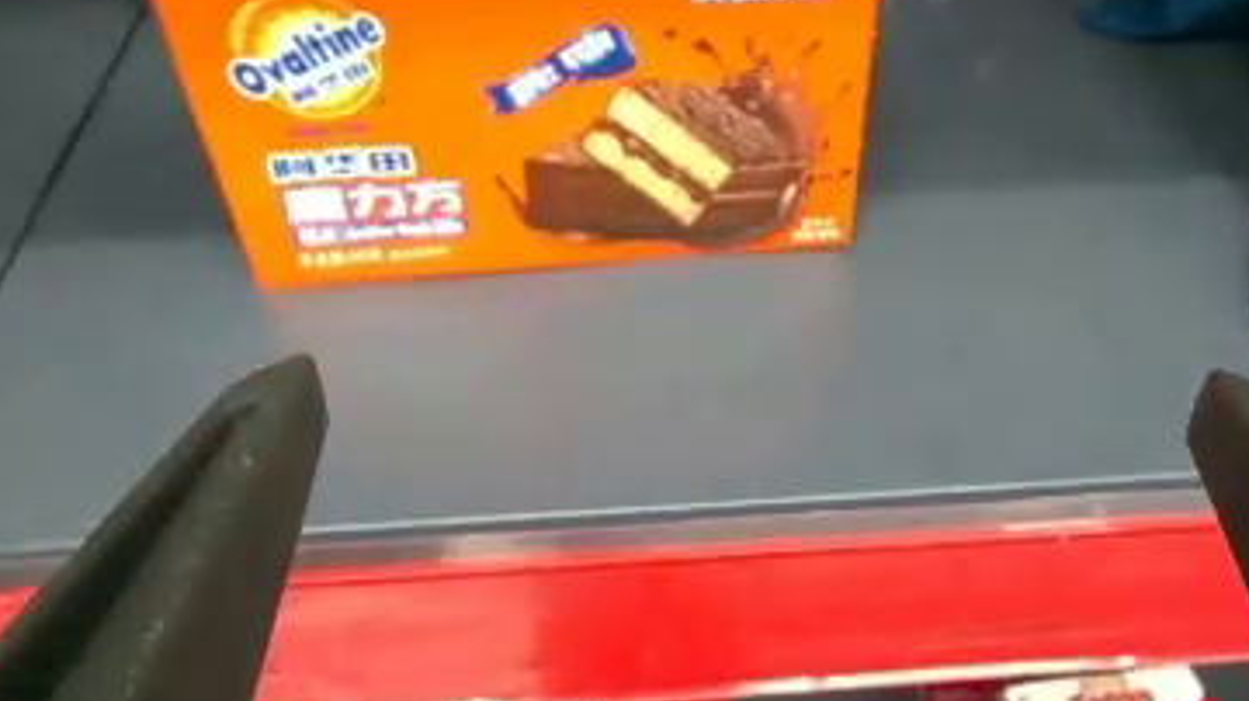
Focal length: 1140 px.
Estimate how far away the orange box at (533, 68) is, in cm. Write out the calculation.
Physical span ≈ 17.2 cm
Endpoints: (185, 87), (871, 51)
Apparent span = √((871 - 185)² + (87 - 51)²) = 687 px
Distance from the camera = focal length · physical span / apparent span = 1140 · 17.2 / 687 = 28.5 cm
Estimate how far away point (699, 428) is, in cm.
28.4
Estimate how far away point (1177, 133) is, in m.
0.376
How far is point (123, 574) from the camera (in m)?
0.089
